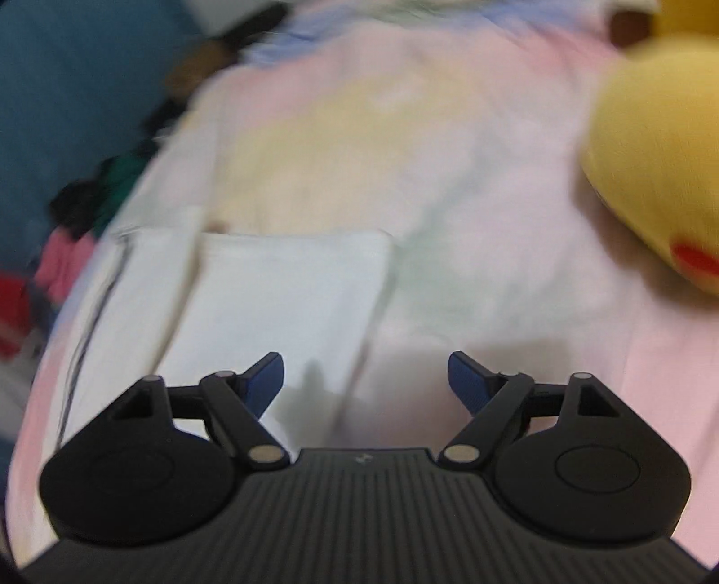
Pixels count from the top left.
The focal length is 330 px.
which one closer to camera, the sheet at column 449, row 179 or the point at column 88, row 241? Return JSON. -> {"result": "sheet at column 449, row 179"}
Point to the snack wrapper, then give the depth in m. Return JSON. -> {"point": null, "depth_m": null}
